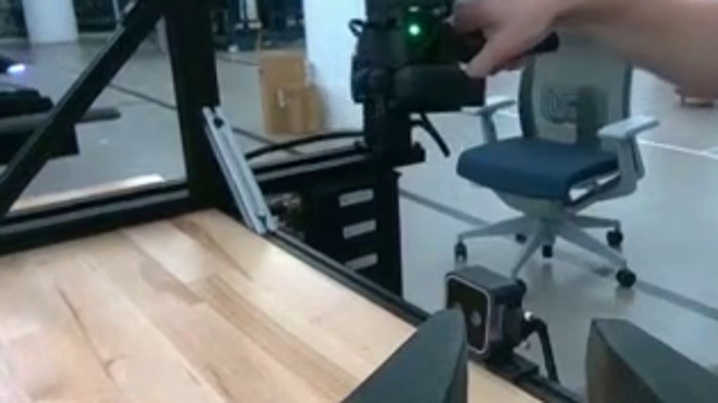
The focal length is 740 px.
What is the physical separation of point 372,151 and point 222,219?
240mm

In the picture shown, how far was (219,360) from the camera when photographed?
1.676ft

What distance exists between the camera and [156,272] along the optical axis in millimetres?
670

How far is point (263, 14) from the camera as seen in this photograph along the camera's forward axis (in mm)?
4532

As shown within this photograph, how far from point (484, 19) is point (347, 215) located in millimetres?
415

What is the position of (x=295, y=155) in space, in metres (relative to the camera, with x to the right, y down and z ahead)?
(-0.076, -0.057, 0.943)

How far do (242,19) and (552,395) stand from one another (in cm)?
436.2

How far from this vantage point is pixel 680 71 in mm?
555

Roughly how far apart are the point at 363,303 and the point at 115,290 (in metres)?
0.209

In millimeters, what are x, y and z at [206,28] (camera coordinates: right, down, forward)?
(-152, -176, 779)

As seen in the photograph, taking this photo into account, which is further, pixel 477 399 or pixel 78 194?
pixel 78 194

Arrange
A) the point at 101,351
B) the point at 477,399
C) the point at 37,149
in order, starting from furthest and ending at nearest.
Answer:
the point at 37,149 > the point at 101,351 > the point at 477,399

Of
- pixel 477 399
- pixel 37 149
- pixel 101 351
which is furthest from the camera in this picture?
pixel 37 149

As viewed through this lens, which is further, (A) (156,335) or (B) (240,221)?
(B) (240,221)

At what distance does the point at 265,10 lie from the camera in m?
4.526

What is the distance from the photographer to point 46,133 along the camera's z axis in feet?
2.438

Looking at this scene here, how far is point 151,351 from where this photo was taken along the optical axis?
528 millimetres

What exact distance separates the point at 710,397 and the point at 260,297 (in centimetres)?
54.8

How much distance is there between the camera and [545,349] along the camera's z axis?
18.45 inches

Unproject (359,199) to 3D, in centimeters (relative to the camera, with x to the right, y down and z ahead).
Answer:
(0.3, -0.3, 93.5)

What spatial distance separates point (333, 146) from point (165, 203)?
277mm

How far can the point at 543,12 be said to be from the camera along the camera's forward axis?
0.548 meters
